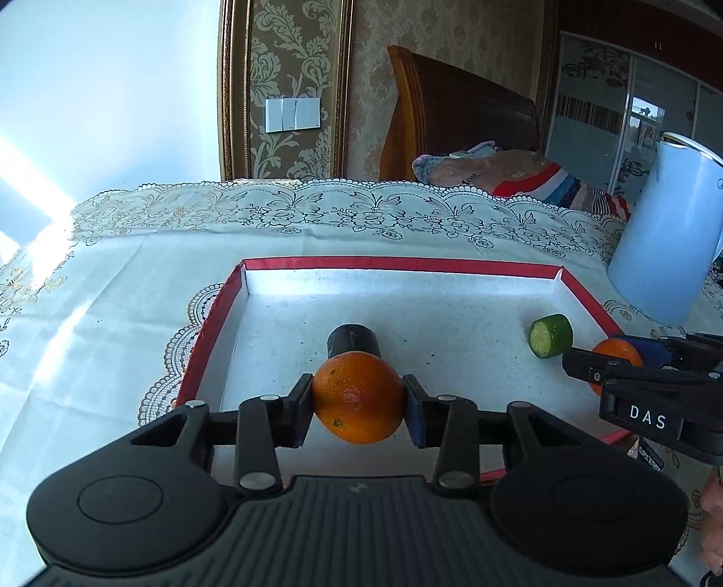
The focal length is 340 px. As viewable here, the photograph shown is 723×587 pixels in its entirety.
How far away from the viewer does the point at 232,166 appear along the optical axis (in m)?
0.732

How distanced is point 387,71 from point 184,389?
47.64 inches

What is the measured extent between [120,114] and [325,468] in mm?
799

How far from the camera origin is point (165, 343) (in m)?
0.229

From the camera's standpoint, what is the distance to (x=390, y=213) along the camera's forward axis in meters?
0.459

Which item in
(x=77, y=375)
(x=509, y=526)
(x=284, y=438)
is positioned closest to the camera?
(x=509, y=526)

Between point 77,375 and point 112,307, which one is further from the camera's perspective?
point 112,307

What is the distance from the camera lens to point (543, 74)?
78.08 inches

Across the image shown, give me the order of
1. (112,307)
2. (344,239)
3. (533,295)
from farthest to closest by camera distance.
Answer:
(344,239), (533,295), (112,307)

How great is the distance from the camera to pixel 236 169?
2.441 ft

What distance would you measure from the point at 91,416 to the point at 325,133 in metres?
0.925

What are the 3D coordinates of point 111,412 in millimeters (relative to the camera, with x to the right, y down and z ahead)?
(-163, 74, 172)

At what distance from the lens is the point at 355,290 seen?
0.293 metres

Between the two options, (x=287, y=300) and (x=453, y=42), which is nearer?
(x=287, y=300)

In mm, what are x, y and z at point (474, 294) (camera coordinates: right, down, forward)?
(109, -6, 304)

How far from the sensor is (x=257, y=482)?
0.060 m

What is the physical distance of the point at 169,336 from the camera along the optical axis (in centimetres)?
23.5

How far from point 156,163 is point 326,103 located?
492mm

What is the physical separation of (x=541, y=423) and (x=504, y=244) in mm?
375

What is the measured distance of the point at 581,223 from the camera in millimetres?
536

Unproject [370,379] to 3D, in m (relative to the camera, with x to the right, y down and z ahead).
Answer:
(0.005, 0.030, 0.128)

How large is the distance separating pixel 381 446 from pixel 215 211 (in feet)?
1.300

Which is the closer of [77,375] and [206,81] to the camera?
[77,375]
